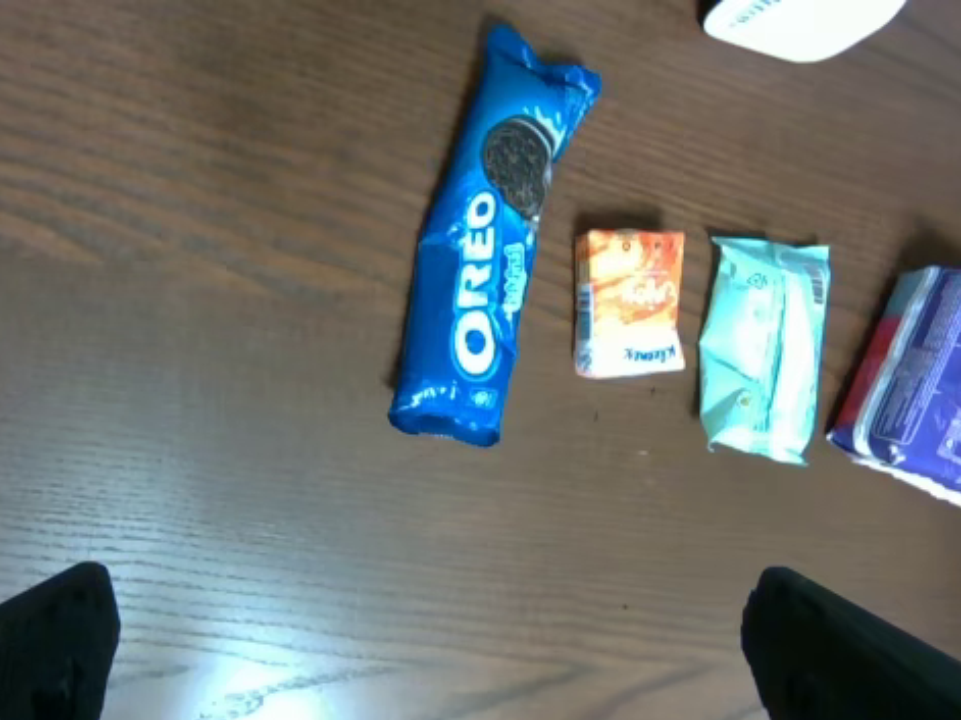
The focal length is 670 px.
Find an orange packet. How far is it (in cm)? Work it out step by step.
Location: (629, 262)
Edge pixels: (627, 230), (629, 373)
Size in the image = √((629 − 627)² + (373 − 230)²) = 143 px
Real size ≈ 7.2 cm
Distance = focal length × real size / size in the image = 670 × 7.2 / 143 = 33.7 cm
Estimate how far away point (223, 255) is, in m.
0.304
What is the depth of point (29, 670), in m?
0.076
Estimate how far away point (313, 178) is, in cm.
31.2
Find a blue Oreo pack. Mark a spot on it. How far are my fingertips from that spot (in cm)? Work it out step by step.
Where the fingertips would meet: at (421, 603), depth ≈ 9.5 cm
Blue Oreo pack: at (533, 103), depth ≈ 30.8 cm
Ahead = object depth − fingertip depth = 30.8 − 9.5 = 21.3 cm
Right of the fingertips ≈ 5.0 cm
Down from the fingertips ≈ -15.8 cm
Straight-line distance = √(ahead² + right² + down²) = √(21.3² + 5.0² + (-15.8)²) = 27.0 cm
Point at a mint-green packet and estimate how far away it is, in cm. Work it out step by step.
Location: (760, 343)
Edge pixels: (750, 451), (772, 244)
Size in the image = √((772 − 750)² + (451 − 244)²) = 208 px
Real size ≈ 11.6 cm
Distance = focal length × real size / size in the image = 670 × 11.6 / 208 = 37.4 cm
